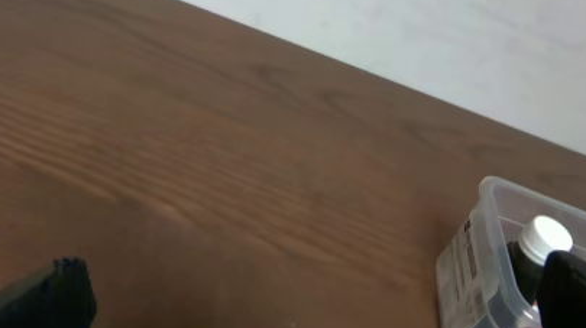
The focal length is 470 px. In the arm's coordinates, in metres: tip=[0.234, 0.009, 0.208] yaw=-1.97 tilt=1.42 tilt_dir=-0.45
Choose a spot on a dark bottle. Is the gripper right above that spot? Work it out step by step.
Dark bottle: at (543, 239)
Spot straight below the gripper: below the picture
Error right in the picture ≈ 0.211 m
Error up in the picture ≈ 0.150 m
Picture right, in the arm's axes = (cos(yaw), sin(yaw)) = (cos(-1.97), sin(-1.97)) = (-0.389, -0.921)
Picture up, in the arm's axes = (-sin(yaw), cos(yaw)) = (0.921, -0.389)
Move = error right × picture right + error up × picture up = 0.211 × (-0.389, -0.921) + 0.150 × (0.921, -0.389) = (0.056, -0.253) m
New position = tip + move = (0.234, 0.009) + (0.056, -0.253) = (0.290, -0.244) m
Distance to move = √(0.056² + (-0.253)²) = 0.259 m
Lined up (within 0.02 m)? 0.259 ≥ 0.02, so no
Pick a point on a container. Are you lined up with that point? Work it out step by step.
Container: at (489, 320)
Spot straight below the gripper: below the picture
Error right in the picture ≈ 0.187 m
Error up in the picture ≈ 0.114 m
Picture right, in the arm's axes = (cos(yaw), sin(yaw)) = (cos(-1.97), sin(-1.97)) = (-0.389, -0.921)
Picture up, in the arm's axes = (-sin(yaw), cos(yaw)) = (0.921, -0.389)
Move = error right × picture right + error up × picture up = 0.187 × (-0.389, -0.921) + 0.114 × (0.921, -0.389) = (0.032, -0.217) m
New position = tip + move = (0.234, 0.009) + (0.032, -0.217) = (0.266, -0.208) m
Distance to move = √(0.032² + (-0.217)²) = 0.219 m
Lined up (within 0.02 m)? 0.219 ≥ 0.02, so no
